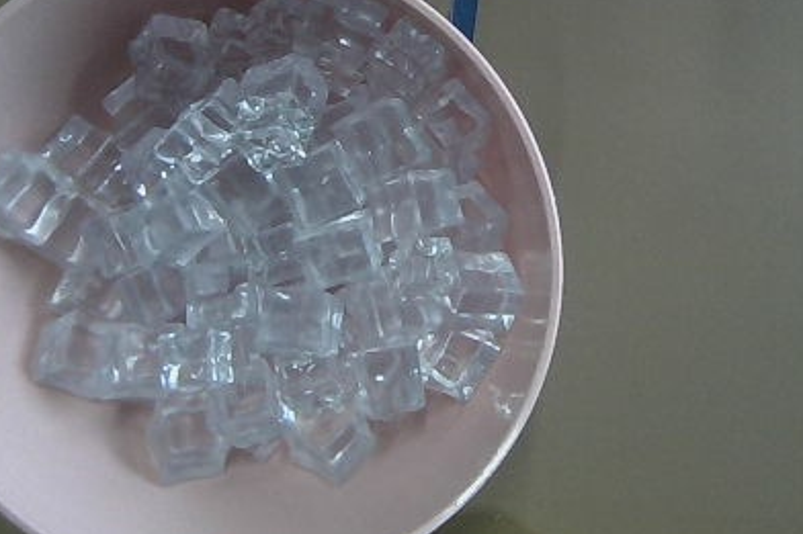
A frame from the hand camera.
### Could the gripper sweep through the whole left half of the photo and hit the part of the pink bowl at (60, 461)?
yes

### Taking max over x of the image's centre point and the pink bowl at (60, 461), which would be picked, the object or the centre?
the centre

